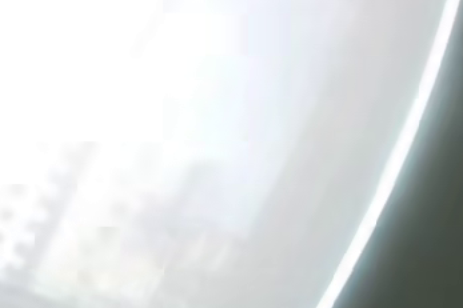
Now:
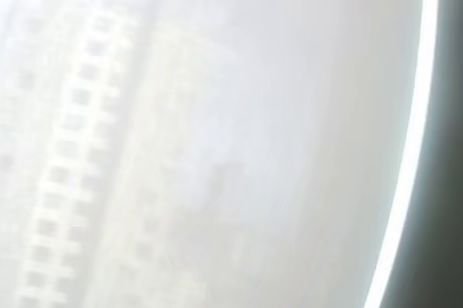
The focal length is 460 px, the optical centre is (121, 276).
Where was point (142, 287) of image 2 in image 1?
[100, 265]
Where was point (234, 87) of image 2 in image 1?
[232, 82]
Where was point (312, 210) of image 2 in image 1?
[291, 222]
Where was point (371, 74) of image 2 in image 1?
[377, 98]
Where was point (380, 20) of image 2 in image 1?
[397, 49]
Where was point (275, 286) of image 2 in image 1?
[239, 291]
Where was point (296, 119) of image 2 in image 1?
[291, 127]
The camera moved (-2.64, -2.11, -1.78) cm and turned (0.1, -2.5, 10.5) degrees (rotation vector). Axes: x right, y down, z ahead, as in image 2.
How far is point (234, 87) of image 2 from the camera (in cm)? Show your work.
Match in image 1: (232, 82)
Lens distortion: too large to triangulate
Depth ≈ 50.3 cm
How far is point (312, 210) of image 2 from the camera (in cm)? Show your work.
Match in image 1: (291, 222)
Lens distortion: too large to triangulate
Depth ≈ 55.9 cm
